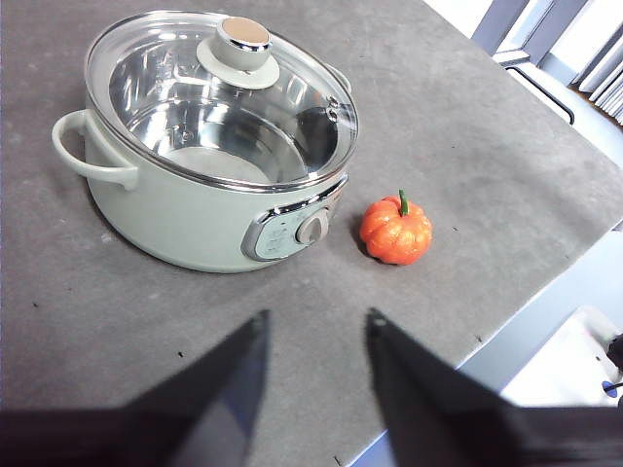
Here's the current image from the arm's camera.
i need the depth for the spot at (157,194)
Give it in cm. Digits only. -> 34.2
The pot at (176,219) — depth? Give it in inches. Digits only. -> 14.1
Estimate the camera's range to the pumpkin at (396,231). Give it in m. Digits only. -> 0.482
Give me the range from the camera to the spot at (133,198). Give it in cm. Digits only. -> 36.0
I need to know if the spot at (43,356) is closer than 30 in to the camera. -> yes
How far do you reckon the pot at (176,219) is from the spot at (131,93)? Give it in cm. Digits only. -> 13.9
